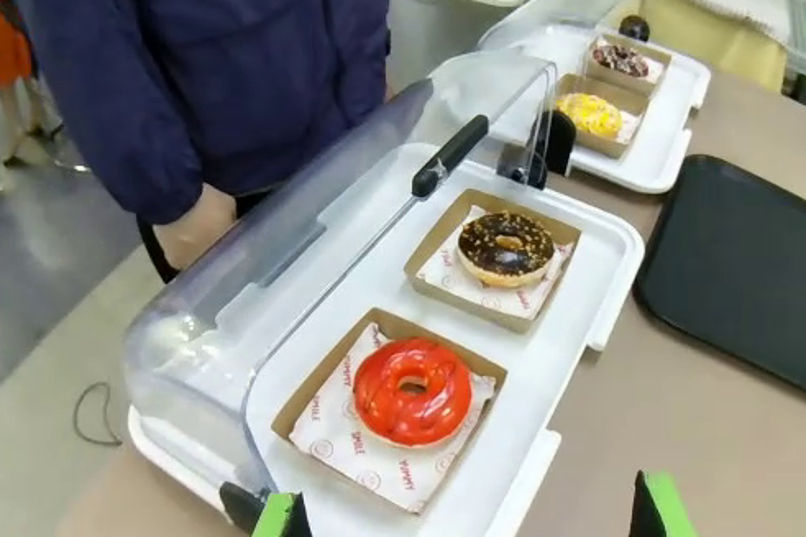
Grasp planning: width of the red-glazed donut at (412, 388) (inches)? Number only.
3.5
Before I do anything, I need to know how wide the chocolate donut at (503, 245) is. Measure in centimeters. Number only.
9.2
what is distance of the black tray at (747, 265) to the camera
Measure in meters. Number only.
0.620
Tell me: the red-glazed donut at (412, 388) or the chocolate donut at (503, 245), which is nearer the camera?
red-glazed donut
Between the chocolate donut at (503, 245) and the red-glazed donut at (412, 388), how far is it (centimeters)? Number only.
17.7
